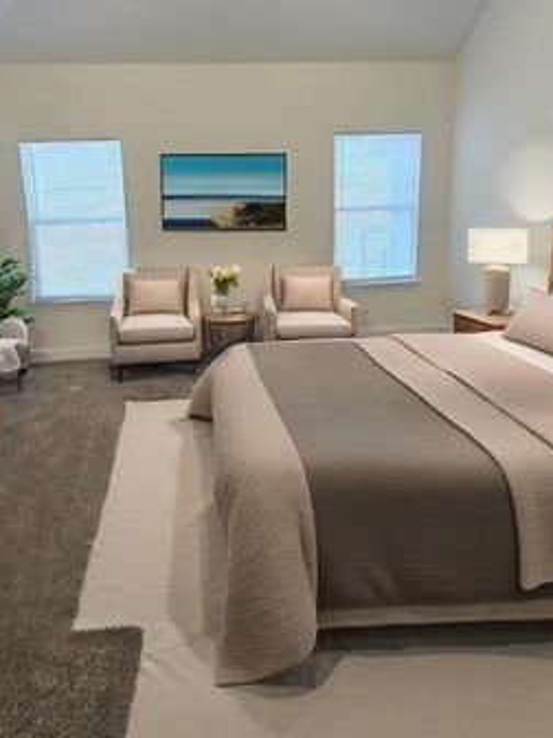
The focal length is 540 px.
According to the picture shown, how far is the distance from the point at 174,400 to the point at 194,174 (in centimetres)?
219

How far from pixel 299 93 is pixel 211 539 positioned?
4.04 meters

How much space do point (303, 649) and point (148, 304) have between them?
3.46 meters

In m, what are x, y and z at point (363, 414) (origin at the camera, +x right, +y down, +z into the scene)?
(0.32, 0.15, 2.11)

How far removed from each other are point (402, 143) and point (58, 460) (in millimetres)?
4157

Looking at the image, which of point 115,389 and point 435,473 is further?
point 115,389

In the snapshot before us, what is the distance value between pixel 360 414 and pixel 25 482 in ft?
5.81

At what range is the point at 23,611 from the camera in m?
1.92

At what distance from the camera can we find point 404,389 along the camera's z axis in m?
2.38

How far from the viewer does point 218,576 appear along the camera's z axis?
2.12 meters

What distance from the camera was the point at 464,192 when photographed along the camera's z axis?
490cm

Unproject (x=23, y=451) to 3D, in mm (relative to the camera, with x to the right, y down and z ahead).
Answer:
(-1470, 457, 3075)

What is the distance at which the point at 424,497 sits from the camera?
5.56 ft

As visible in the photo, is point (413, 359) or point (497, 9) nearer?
point (413, 359)

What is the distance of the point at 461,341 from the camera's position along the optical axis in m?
3.09

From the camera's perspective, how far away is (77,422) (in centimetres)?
347

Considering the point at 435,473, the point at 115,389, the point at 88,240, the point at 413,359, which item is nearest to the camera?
the point at 435,473

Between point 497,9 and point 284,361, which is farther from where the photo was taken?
point 497,9

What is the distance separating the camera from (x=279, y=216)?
4935 mm

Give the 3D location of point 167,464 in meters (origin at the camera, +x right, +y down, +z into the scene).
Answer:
(-0.59, 0.49, 2.91)

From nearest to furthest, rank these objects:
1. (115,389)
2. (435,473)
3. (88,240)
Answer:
(435,473), (115,389), (88,240)

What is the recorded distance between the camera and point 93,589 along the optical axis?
203cm

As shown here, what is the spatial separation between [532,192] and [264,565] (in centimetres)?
350
